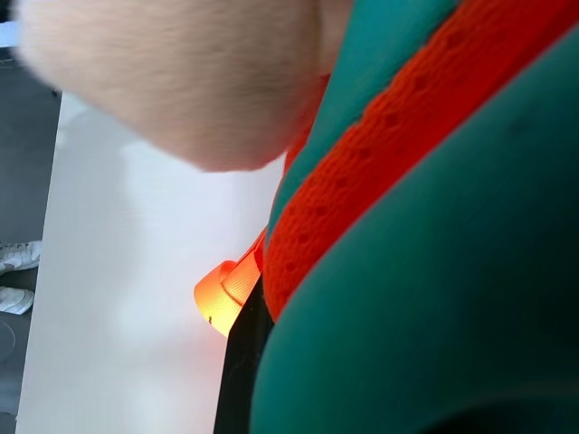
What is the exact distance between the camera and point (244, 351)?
2.80 inches

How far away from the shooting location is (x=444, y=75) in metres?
0.059

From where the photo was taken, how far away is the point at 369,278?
0.062 meters

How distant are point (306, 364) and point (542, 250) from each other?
44mm

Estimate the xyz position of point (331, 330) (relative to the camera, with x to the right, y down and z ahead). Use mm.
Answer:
(8, 20, 64)

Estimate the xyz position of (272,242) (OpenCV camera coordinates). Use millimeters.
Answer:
(-2, 5, 69)

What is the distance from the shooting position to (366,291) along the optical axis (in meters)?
0.062

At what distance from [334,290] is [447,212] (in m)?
0.023

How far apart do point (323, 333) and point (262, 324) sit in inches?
0.52

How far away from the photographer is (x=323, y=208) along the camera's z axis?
0.210 feet

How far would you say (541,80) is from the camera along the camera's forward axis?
5.6 cm

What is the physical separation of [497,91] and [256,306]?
0.059 m

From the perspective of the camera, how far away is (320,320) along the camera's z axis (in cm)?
6.4

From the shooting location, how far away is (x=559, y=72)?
2.16 inches

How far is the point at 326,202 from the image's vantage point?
64mm

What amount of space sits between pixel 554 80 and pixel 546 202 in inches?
0.75

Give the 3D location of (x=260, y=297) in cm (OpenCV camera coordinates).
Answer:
(-0.5, 1.7, 7.4)
